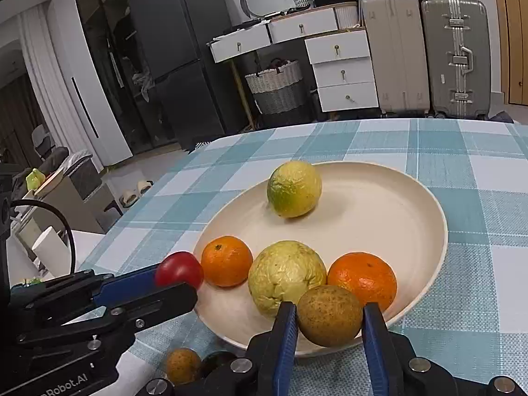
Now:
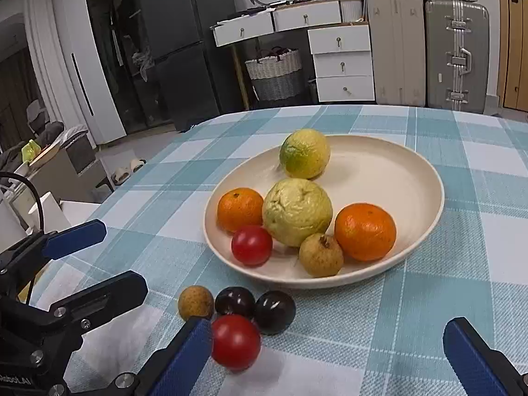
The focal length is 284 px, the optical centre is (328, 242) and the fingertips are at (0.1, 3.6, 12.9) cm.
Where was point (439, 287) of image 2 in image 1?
[442, 344]
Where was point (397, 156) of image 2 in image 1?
[395, 183]
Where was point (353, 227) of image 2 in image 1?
[348, 285]
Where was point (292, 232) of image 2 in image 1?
[276, 296]
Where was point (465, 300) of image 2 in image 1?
[470, 359]
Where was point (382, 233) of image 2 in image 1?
[382, 292]
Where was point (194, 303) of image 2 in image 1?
[179, 369]
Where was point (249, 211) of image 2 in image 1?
[232, 266]
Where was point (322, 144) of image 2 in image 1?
[311, 178]
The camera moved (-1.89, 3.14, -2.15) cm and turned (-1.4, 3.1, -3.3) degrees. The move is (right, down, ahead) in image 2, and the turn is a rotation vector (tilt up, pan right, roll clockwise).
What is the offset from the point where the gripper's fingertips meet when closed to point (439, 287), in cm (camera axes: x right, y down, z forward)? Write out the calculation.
In image 1: (442, 344)
Lens distortion: too large to triangulate
Depth by eye ≈ 18.1 cm
Right of the camera ≈ 7.5 cm
Down from the camera ≈ 3.0 cm
Offset = (right, down, depth) - fingertips = (7.5, 3.0, 18.1) - (0.1, 3.6, 12.9) = (7.4, -0.6, 5.2) cm
Between the fingers? no
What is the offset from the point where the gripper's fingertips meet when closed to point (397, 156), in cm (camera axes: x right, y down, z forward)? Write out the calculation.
In image 1: (395, 183)
Lens distortion: too large to triangulate
Depth by eye ≈ 27.0 cm
Right of the camera ≈ 6.9 cm
Down from the camera ≈ -8.6 cm
Offset = (right, down, depth) - fingertips = (6.9, -8.6, 27.0) - (0.1, 3.6, 12.9) = (6.8, -12.2, 14.1) cm
Between the fingers? no
